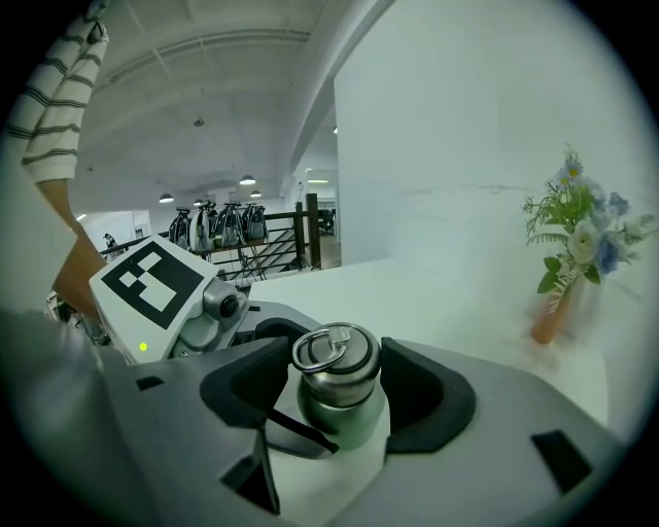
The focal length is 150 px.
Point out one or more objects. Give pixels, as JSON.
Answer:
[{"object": "small carry ring", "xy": [321, 345]}]

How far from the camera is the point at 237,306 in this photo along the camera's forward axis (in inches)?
4.22

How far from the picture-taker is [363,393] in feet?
0.247

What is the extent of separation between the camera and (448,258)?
434mm

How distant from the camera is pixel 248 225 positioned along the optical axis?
68.06 inches

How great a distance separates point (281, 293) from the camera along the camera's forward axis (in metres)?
0.435

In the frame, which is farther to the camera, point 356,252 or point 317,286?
point 356,252

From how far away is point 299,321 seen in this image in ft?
0.448

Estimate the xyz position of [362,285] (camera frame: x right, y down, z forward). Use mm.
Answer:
(99, 71, 460)

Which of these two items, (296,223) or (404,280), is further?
(296,223)

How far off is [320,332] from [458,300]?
41.4 centimetres

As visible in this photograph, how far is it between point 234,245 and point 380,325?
158.3cm

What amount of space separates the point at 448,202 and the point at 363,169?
0.552 meters

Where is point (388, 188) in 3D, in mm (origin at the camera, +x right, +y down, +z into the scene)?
(267, -335, 645)

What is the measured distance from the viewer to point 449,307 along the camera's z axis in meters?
0.314

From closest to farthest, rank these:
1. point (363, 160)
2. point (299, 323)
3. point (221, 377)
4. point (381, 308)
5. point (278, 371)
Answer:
point (221, 377) → point (278, 371) → point (299, 323) → point (381, 308) → point (363, 160)

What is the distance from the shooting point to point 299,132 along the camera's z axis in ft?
6.244

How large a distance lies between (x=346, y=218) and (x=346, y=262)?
0.347 m
